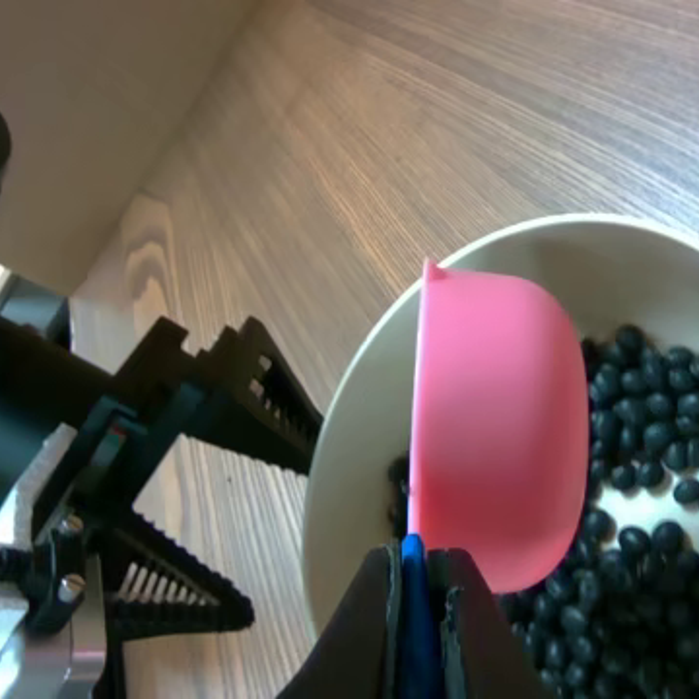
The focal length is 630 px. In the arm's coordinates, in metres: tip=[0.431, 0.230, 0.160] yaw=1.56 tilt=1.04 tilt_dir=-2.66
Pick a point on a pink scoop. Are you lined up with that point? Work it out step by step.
Pink scoop: at (498, 428)
Going straight down, the gripper lands at: (683, 607)
Gap right in the image ≈ 0.001 m
Gap up in the image ≈ 0.029 m
Image right, in the arm's axes = (cos(yaw), sin(yaw)) = (cos(1.56), sin(1.56)) = (0.011, 1.000)
Image up, in the arm's axes = (-sin(yaw), cos(yaw)) = (-1.000, 0.011)
Move = gap right × image right + gap up × image up = 0.001 × (0.011, 1.000) + 0.029 × (-1.000, 0.011) = (-0.029, 0.001) m
Target = tip + move = (0.431, 0.230) + (-0.029, 0.001) = (0.402, 0.231) m
Length of the move = √((-0.029)² + 0.001²) = 0.029 m
Lined up (within 0.02 m)? 0.029 ≥ 0.02, so no
